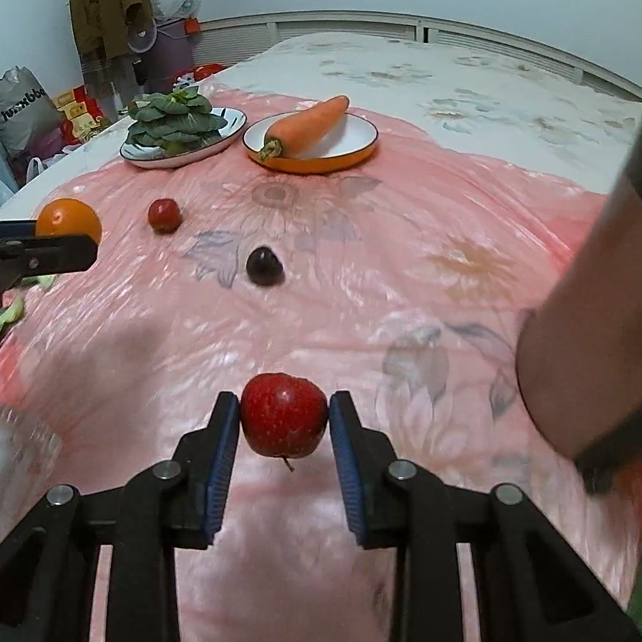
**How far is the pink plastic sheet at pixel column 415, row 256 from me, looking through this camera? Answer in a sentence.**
Relative to the camera, the pink plastic sheet at pixel column 415, row 256 sits at a depth of 11.0 in.

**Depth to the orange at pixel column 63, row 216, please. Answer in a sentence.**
From where the picture was taken, the orange at pixel column 63, row 216 is about 6.1 in away.

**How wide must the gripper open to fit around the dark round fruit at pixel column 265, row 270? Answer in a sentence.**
The dark round fruit at pixel column 265, row 270 measures 1.1 in across.

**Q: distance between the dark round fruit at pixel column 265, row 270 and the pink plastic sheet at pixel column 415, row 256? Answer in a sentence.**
The real-world distance between the dark round fruit at pixel column 265, row 270 and the pink plastic sheet at pixel column 415, row 256 is approximately 4.8 in.

